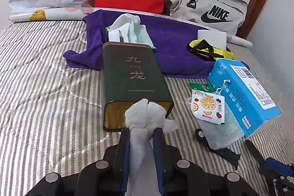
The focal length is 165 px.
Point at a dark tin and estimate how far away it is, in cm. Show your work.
Pixel: (133, 77)
Edges: (101, 87), (167, 85)
Size in the image = sqrt((167 - 101)**2 + (87 - 85)**2) = 66 px
True size ~ 7.8 cm
Distance from the camera = focal length * true size / size in the image = 165 * 7.8 / 66 = 19.5 cm
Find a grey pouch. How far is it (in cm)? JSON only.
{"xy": [211, 7], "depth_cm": 47.8}
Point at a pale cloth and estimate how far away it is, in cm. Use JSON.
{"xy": [144, 119], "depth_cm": 13.0}
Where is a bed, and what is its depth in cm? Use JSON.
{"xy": [18, 87], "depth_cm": 21.5}
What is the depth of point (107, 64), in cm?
20.5
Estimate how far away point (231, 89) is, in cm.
27.1
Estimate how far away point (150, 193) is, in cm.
9.8
